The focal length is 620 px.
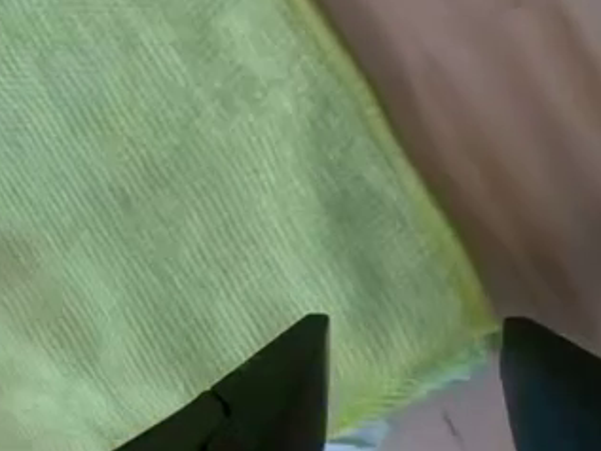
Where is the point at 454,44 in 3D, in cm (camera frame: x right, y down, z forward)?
(2.6, -3.0, 10.1)

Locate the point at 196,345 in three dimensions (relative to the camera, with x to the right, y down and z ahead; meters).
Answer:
(-0.021, 0.025, 0.130)

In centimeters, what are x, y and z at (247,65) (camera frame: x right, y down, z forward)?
(-1.0, -3.0, 11.7)

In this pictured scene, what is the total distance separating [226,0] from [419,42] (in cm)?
3.7

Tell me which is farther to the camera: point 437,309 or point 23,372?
point 23,372

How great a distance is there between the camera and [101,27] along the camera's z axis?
0.410ft

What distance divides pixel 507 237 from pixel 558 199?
0.011m

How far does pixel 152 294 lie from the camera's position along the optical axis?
13.2cm

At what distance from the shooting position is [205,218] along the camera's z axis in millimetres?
125

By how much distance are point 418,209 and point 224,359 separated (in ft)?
0.165

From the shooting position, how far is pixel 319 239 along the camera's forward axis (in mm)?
117

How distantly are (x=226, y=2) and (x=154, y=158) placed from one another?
0.109 feet

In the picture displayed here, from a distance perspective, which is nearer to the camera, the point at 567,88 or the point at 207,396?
the point at 207,396

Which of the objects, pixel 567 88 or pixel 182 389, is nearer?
pixel 567 88

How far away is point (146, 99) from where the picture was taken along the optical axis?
0.125 meters

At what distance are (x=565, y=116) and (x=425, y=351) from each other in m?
0.050

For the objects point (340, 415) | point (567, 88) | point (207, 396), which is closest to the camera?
point (207, 396)

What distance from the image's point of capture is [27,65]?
0.132 meters

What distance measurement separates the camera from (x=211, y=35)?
0.388ft

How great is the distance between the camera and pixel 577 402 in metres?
0.073

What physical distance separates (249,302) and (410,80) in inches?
2.09

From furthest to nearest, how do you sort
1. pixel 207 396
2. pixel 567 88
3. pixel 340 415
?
pixel 340 415
pixel 567 88
pixel 207 396

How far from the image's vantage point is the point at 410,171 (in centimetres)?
11.1
